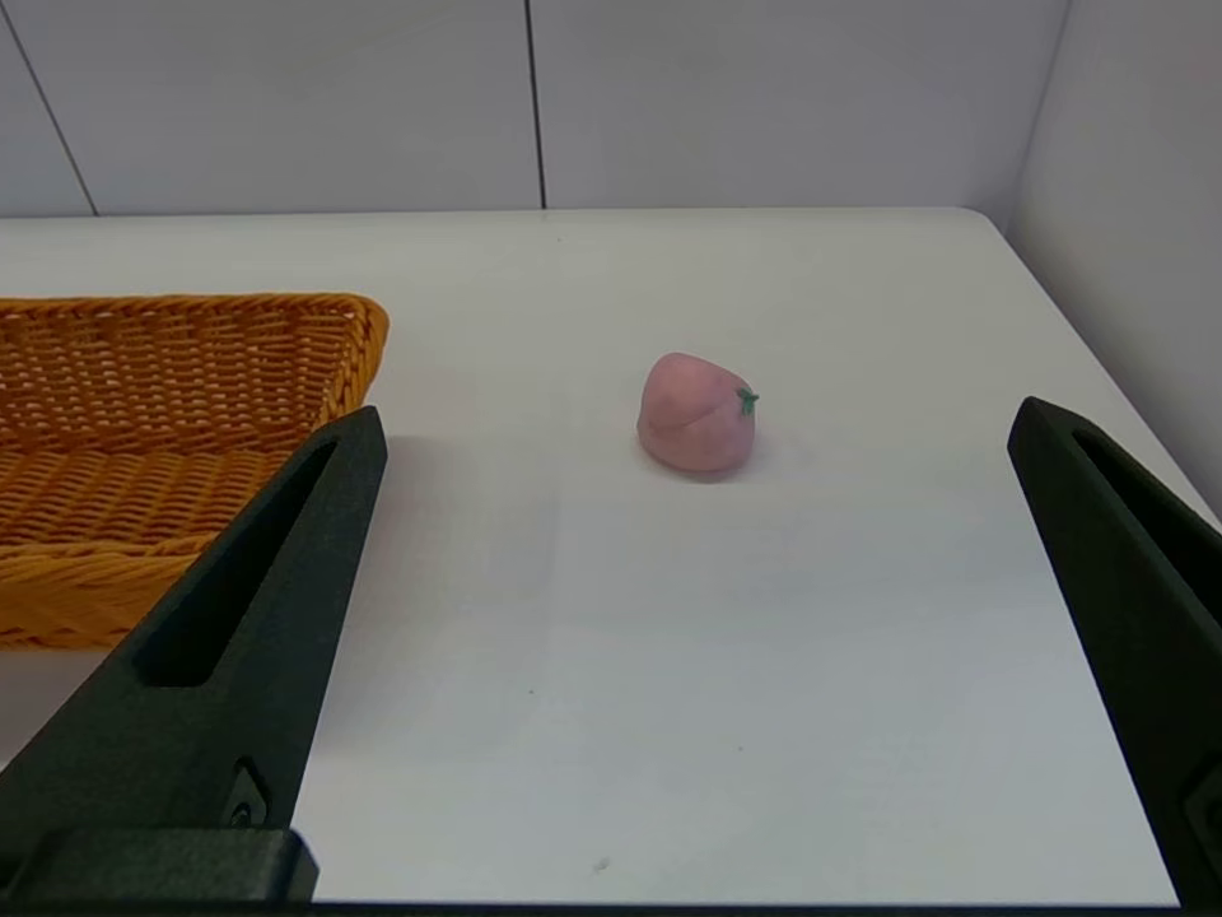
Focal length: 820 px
The distance from the camera to the peach at pixel (696, 413) comes out to 14.7 inches.
From the lens, the basket at pixel (59, 445) is about 16.4 inches away.
The span of the peach at pixel (696, 413) from edge to edge is 2.2 inches.
